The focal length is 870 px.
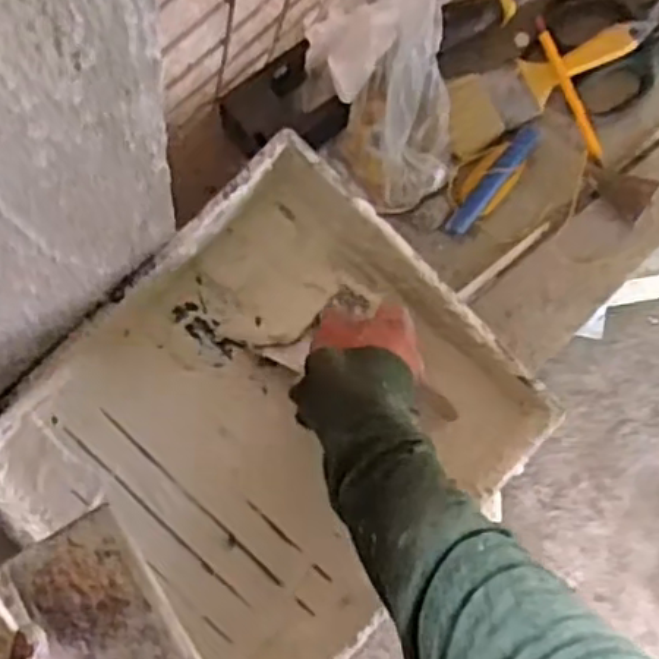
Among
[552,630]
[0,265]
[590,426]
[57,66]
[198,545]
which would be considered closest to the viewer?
[57,66]

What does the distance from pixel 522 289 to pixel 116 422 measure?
33.7cm

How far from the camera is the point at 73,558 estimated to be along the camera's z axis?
1.681 ft

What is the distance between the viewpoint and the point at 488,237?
70.9cm

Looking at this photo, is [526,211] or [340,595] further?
[526,211]

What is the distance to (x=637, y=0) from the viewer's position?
0.728 meters

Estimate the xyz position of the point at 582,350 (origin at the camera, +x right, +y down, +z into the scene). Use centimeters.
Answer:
(41.2, 3.5, 142.9)

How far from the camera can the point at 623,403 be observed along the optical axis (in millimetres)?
1403

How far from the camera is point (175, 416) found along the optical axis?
2.120 ft

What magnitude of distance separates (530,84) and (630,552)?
960 millimetres

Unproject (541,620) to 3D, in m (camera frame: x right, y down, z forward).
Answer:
(0.099, 0.136, 0.404)

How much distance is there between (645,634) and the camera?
1390 millimetres

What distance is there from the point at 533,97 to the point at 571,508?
889mm

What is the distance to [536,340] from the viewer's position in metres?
0.706

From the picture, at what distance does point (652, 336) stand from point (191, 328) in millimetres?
1015

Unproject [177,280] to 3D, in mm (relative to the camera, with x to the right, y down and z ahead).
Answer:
(-112, -36, 648)

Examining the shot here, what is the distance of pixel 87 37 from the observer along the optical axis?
0.242 meters

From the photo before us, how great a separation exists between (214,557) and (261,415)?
0.111m

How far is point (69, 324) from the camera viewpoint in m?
0.568

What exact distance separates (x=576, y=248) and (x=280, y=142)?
0.261 metres

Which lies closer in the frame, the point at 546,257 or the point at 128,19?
the point at 128,19

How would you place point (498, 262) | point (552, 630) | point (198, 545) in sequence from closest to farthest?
point (552, 630)
point (198, 545)
point (498, 262)

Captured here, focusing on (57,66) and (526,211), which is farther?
(526,211)
